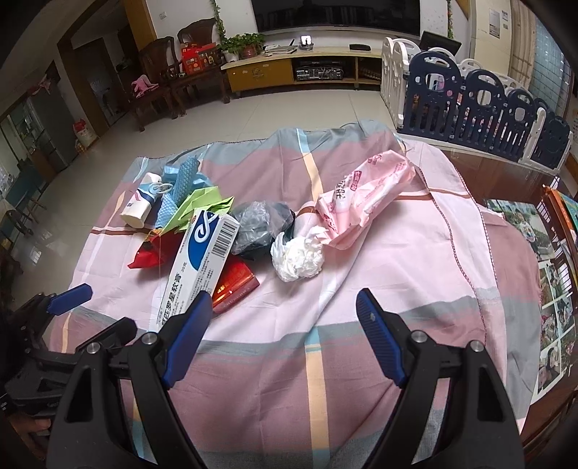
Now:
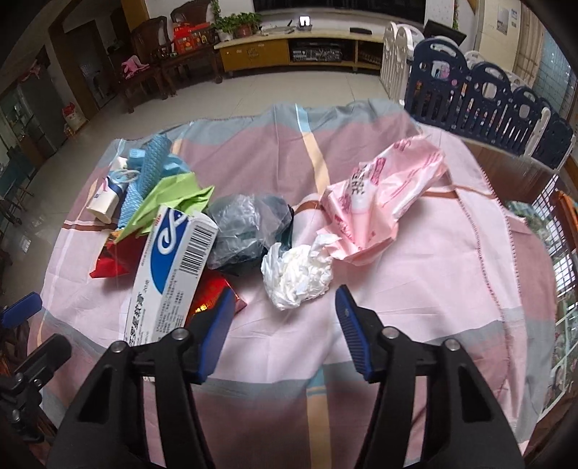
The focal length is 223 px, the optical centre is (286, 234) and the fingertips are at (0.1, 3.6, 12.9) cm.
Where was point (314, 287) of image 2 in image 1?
[310, 267]
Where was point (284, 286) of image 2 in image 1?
[287, 264]
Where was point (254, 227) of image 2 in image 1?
[265, 223]
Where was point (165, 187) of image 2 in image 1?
[197, 196]
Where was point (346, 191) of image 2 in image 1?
[333, 197]
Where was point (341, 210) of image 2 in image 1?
[329, 211]
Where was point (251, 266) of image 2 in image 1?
[263, 252]
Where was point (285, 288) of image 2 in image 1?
[288, 264]
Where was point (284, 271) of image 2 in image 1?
[287, 253]
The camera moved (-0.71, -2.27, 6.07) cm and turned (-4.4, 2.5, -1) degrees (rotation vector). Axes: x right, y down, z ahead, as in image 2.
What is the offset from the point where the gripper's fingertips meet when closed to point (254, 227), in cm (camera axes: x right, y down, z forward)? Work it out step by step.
Same point in image 1: (265, 223)
Lens distortion: small
With the camera's turn undone = (265, 223) rotated by (4.4, -2.5, 1) degrees = (255, 205)
Disparity in y = 205 − 227 = -22 px
Pixels from centre = 205 − 234 = -29 px
Depth = (focal length × move down − pixels from centre × move ahead) ÷ disparity = (223 × (-2.27) − (-29) × 6.07) ÷ (-22) = (-506.21 − (-176.03)) ÷ (-22) = -330.18 ÷ (-22) = 15.0 cm
Right of the camera = (x − centre x) × depth ÷ focal length = (254 − 286) × 15.0 ÷ 223 = -2.2 cm
Down from the camera = (y − centre y) × depth ÷ focal length = (227 − 234) × 15.0 ÷ 223 = -0.5 cm
Offset = (right, down, depth) − fingertips = (-2.2, -0.5, 15.0) − (0.1, 3.6, 12.9) = (-2.3, -4.1, 2.1) cm
Would the fingertips close on that exact spot? no
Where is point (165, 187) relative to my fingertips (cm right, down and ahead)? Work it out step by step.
Same point in image 1: (197, 196)
Lens distortion: too large to triangulate
Estimated depth ≈ 17.1 cm
Right of the camera ≈ -10.5 cm
Down from the camera ≈ -4.1 cm
Offset = (right, down, depth) − fingertips = (-10.5, -4.1, 17.1) − (0.1, 3.6, 12.9) = (-10.6, -7.7, 4.2) cm
Would the fingertips close on that exact spot? no
